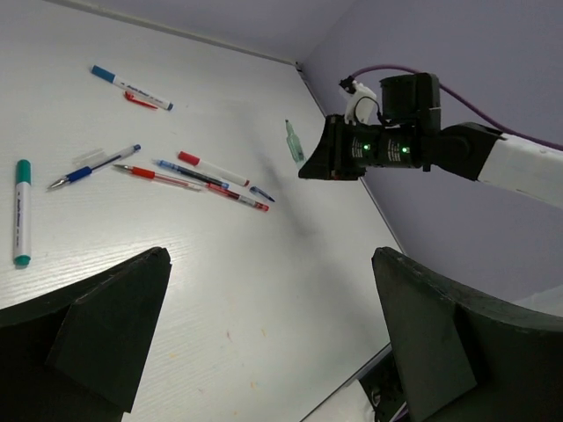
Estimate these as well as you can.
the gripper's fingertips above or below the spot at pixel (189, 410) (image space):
Above.
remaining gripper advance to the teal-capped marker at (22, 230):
5 inches.
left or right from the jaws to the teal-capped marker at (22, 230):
Left.
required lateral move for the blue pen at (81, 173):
Left.
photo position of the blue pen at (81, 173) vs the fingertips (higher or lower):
Higher.
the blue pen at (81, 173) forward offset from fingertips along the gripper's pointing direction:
8 inches.
